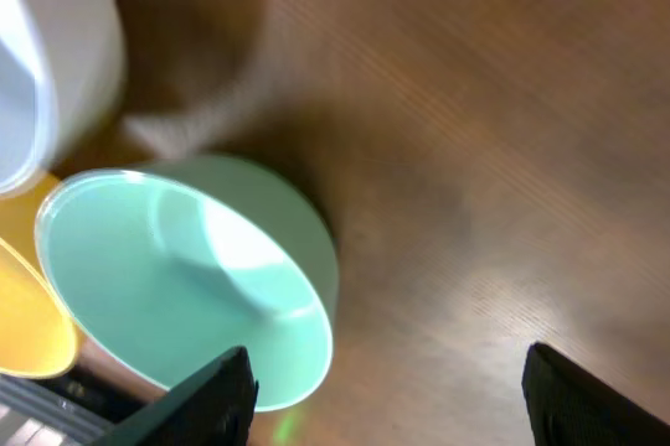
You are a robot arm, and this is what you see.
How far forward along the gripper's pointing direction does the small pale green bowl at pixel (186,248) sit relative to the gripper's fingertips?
114 millimeters.
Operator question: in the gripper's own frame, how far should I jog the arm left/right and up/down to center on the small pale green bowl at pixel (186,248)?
109 millimeters to the left and 33 millimeters down.
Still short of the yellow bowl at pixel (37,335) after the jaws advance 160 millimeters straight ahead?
No.
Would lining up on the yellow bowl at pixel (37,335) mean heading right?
No.
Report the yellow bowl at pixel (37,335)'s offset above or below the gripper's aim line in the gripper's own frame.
90 millimeters down.
